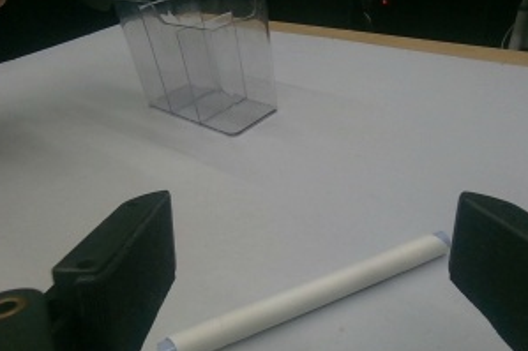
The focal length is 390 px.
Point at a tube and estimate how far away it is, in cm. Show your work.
Position in the image: (302, 298)
Edges: (299, 287), (310, 313)
Span in pixels = sqrt((310 - 299)**2 + (313 - 287)**2) = 28 px
Real span ~ 1.2 cm
Depth = focal length * real span / span in pixels = 390 * 1.2 / 28 = 16.7 cm
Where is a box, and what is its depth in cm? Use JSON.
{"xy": [200, 52], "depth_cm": 28.1}
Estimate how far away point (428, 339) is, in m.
0.160
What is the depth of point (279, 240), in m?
0.216
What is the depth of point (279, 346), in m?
0.164
